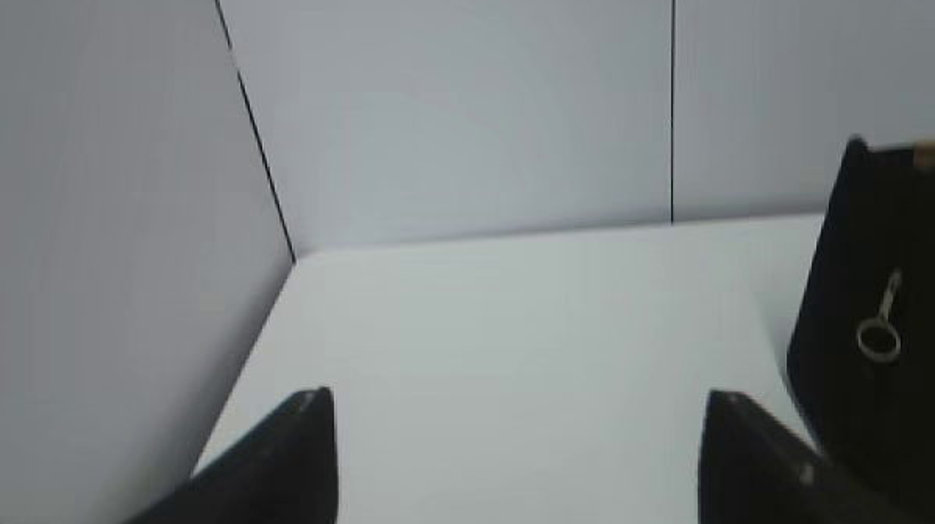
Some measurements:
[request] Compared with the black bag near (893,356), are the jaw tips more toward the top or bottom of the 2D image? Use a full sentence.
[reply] The jaw tips are closer to the bottom edge than the black bag near (893,356).
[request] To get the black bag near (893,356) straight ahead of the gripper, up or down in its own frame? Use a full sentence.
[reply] In the gripper's frame, pointing straight at the black bag near (893,356) requires the gripper to move down.
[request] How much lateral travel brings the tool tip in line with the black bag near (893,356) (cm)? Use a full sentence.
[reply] The left-right offset of the black bag near (893,356) with respect to the end effector is 20.3 cm right.
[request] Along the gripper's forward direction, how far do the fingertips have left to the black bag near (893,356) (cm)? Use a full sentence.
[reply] The approach depth from the fingertips to the black bag near (893,356) is about 26.2 cm.
